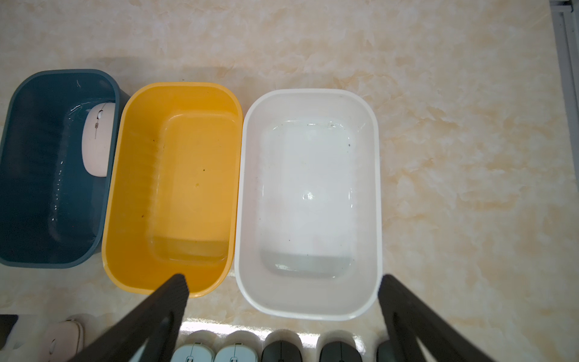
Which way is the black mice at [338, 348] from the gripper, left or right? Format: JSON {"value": "right"}
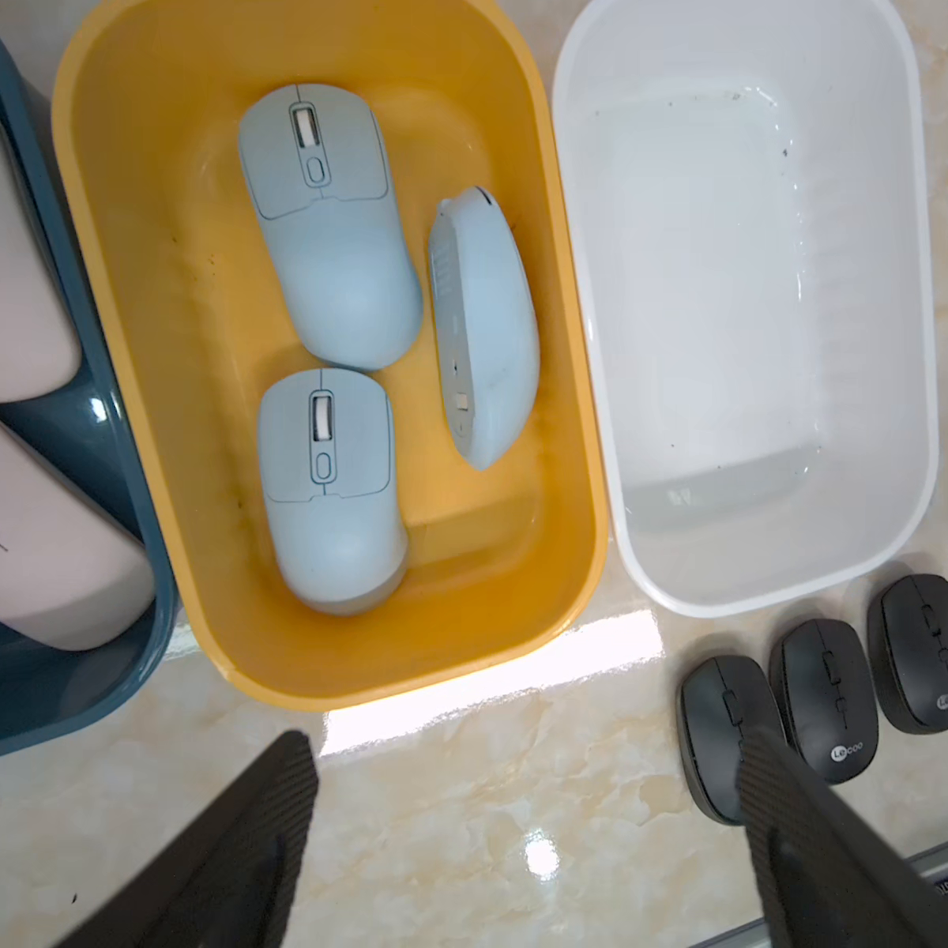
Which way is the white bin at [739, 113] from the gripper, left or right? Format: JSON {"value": "right"}
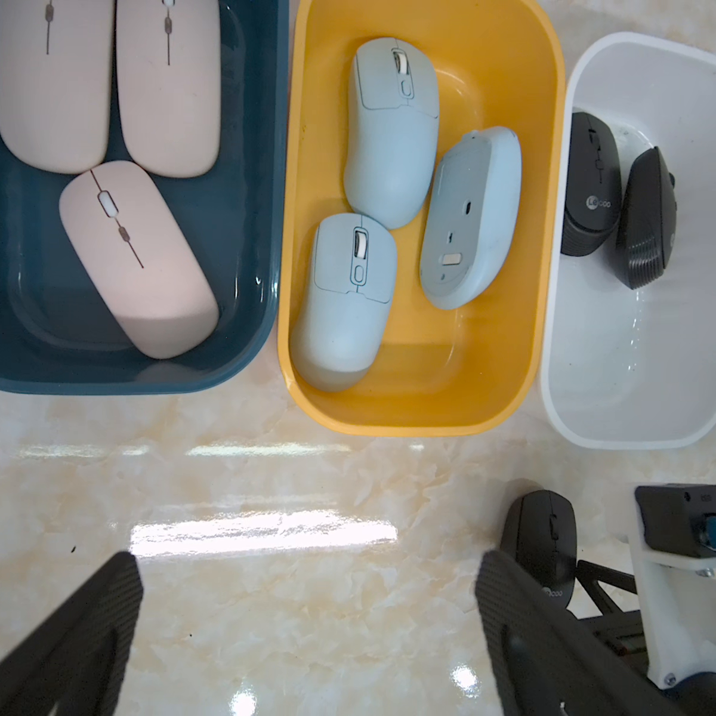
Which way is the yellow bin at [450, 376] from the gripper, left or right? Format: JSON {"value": "right"}
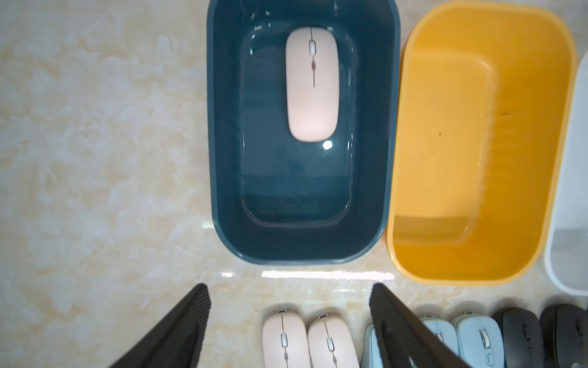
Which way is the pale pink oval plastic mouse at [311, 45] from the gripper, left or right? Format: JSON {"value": "right"}
